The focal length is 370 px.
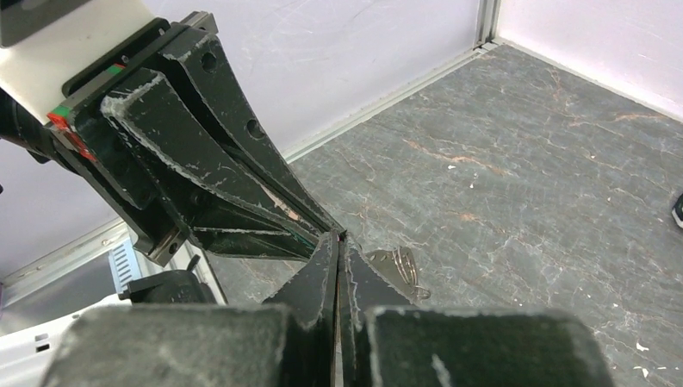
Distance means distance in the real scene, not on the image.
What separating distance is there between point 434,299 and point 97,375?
454 mm

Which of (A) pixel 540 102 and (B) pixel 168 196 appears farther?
(A) pixel 540 102

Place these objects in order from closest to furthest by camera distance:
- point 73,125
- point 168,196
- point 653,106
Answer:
point 73,125, point 168,196, point 653,106

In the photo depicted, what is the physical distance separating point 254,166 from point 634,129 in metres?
0.64

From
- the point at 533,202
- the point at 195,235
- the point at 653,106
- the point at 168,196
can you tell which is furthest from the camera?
the point at 653,106

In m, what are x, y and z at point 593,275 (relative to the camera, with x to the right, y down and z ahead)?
(0.299, 0.097, 0.436)

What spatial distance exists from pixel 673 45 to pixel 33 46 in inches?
29.66

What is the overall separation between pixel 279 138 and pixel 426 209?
12.31 inches

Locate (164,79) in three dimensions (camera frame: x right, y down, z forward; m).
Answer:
(-0.060, -0.039, 0.126)

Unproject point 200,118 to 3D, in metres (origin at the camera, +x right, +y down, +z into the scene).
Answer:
(-0.055, -0.029, 0.144)

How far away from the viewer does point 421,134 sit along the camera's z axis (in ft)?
2.07

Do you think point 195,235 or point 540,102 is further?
point 540,102

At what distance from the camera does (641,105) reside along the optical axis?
1.953ft

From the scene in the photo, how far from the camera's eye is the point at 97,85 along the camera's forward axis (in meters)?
0.12

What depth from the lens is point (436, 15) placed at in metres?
0.73

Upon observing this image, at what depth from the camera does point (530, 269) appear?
1.488ft

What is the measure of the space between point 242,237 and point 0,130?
126 mm

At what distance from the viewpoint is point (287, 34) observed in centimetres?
58.4

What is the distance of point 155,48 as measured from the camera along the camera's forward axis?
5.21 inches

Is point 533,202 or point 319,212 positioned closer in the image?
point 319,212

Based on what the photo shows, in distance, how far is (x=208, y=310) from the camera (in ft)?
0.11

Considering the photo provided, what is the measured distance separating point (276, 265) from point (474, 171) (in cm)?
32.3

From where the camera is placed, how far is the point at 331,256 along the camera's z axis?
11.3cm
